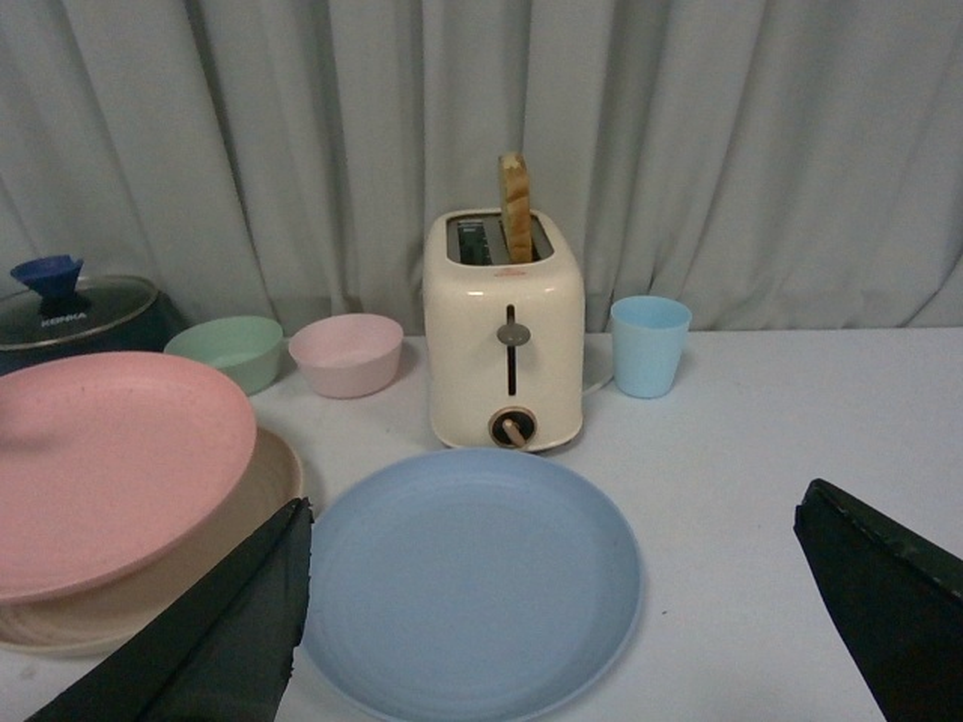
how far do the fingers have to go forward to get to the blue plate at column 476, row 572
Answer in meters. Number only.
0.211
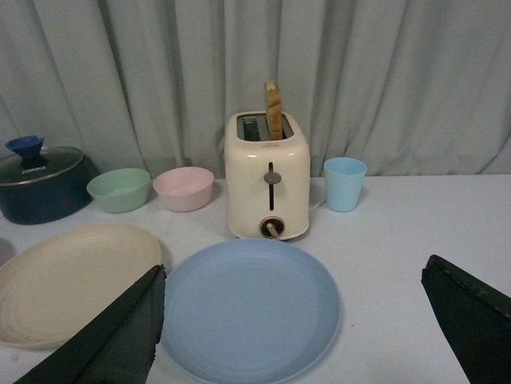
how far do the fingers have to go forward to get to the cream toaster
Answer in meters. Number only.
0.332
